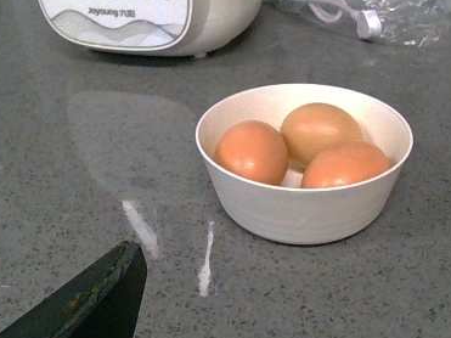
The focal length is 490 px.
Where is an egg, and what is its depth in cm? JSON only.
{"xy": [253, 151], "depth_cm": 26.0}
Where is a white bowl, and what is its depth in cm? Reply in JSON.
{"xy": [305, 197], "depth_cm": 22.0}
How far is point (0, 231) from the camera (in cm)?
26.1
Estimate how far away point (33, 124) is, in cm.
36.9
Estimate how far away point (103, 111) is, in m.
0.387
